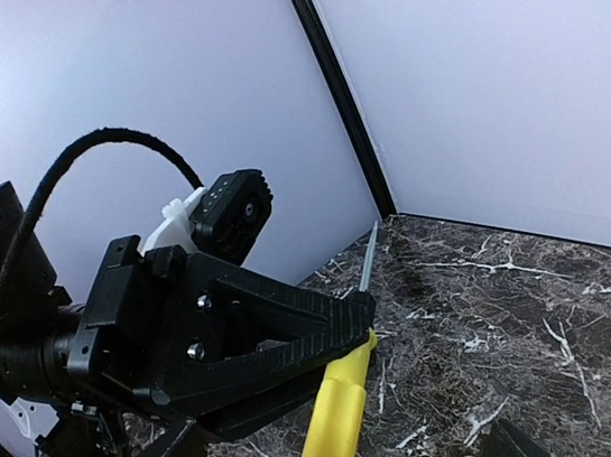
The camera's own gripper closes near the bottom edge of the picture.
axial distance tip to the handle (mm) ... 21
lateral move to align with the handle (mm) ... left: 4
